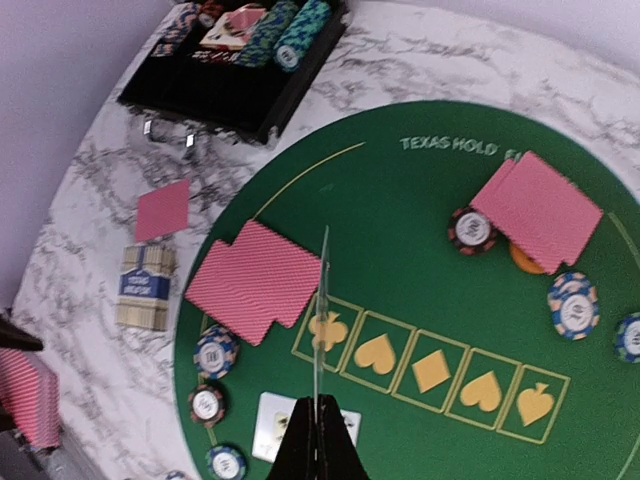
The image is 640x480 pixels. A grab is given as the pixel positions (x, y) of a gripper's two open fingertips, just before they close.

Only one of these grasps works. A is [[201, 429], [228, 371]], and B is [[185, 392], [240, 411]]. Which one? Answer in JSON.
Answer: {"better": "B", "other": "blocked"}

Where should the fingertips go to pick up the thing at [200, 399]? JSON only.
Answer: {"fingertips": [[179, 393], [246, 419]]}

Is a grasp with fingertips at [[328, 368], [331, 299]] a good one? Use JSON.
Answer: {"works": false, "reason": "too_narrow"}

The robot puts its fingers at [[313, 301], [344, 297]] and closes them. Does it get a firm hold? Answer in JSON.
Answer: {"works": true}

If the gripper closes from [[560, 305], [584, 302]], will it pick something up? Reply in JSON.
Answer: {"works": false, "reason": "too_narrow"}

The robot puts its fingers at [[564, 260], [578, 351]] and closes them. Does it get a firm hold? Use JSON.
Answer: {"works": false, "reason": "blocked"}

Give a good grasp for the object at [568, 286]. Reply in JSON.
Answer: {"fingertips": [[557, 343], [587, 268]]}

